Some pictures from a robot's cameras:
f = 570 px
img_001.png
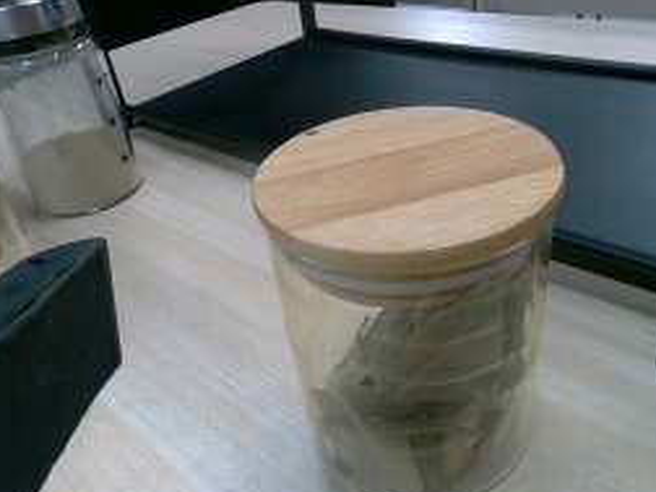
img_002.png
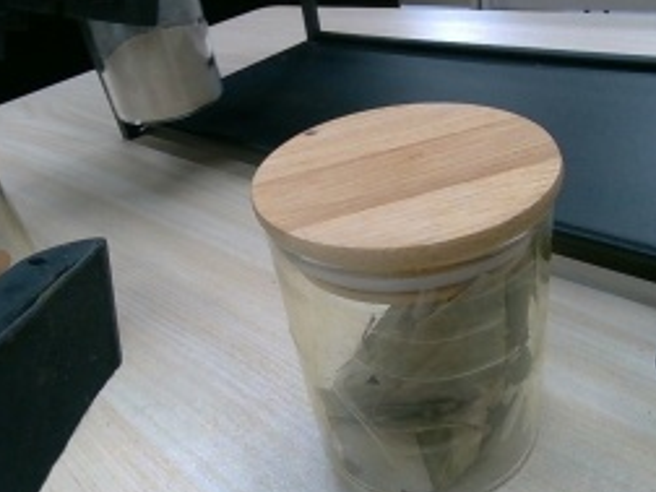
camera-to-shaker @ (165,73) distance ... 11 in
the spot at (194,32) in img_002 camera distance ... 11 in
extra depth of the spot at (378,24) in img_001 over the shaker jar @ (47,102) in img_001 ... 13 in
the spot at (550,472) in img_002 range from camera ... 6 in
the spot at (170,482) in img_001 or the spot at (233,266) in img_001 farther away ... the spot at (233,266) in img_001
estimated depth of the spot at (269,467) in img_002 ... 7 in
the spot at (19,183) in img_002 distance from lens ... 15 in
